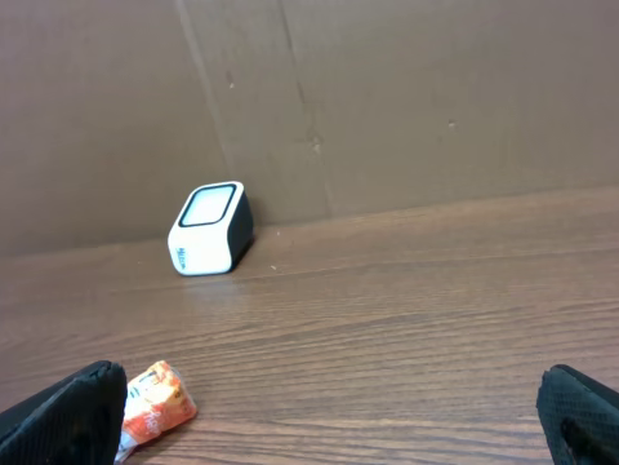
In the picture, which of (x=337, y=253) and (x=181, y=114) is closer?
(x=337, y=253)

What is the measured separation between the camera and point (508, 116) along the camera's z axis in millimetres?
536

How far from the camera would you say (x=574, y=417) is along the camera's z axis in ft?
0.261

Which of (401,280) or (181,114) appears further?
(181,114)

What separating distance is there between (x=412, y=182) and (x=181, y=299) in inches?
14.06

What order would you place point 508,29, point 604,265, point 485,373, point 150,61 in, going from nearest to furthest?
point 485,373 → point 604,265 → point 508,29 → point 150,61

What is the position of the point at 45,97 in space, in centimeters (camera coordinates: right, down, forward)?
(-41.9, -21.6, 69.7)

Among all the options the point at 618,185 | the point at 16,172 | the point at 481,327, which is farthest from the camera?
the point at 16,172

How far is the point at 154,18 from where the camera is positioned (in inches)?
23.32

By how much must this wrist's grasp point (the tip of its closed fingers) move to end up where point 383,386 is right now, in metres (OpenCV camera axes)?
(0.052, 0.088, 0.235)

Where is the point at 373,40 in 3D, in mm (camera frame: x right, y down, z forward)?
(84, -248, 535)

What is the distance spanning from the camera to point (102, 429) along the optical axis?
3.45 inches

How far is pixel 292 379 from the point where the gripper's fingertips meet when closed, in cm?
28.5

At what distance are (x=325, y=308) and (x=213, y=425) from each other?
0.159m

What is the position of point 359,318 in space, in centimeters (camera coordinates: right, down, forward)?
(5.0, 8.5, 41.5)

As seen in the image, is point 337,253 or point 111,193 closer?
point 337,253

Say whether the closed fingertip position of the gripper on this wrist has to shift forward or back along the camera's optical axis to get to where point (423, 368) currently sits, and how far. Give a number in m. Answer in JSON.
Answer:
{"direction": "forward", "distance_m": 0.240}

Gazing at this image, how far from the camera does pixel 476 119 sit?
0.548 metres

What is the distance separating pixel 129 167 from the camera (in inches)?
28.38

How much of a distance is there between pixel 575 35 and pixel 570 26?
0.042 feet

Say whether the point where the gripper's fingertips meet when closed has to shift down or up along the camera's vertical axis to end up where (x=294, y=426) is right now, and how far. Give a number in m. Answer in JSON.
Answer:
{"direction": "down", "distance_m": 0.112}

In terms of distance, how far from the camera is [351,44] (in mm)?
545

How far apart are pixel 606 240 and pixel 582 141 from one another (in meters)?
0.169

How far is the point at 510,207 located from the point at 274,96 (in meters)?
0.364

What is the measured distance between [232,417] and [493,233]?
0.360 meters

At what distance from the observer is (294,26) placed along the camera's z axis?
55.2 centimetres

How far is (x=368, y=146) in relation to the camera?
1.976 feet
